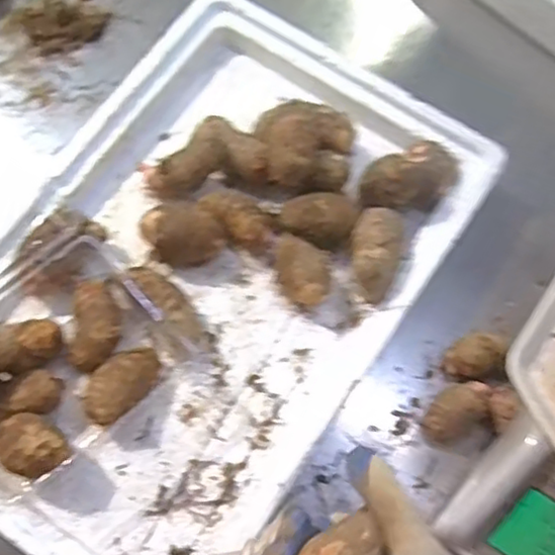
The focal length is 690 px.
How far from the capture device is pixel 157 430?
50.8 centimetres

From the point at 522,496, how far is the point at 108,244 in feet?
1.194

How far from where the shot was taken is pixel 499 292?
0.595m

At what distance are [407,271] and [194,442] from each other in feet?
0.695

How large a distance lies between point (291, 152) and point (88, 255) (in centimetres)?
17.7

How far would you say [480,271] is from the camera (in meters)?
0.610

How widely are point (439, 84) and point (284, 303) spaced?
0.926 feet

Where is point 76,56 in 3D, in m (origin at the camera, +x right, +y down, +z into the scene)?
(-0.190, -0.203, 0.672)

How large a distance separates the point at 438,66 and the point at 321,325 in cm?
30.3

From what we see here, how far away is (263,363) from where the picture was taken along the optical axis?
1.757 ft

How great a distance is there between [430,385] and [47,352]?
299 millimetres

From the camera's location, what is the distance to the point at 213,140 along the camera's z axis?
0.565m

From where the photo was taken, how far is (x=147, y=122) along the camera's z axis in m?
0.610

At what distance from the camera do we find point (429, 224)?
1.862ft

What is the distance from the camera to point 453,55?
0.704 metres

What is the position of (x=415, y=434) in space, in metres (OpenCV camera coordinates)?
(0.109, 0.125, 0.536)

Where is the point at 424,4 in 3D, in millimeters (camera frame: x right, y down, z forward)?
(140, -257, 715)

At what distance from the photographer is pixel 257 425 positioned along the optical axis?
1.685 feet
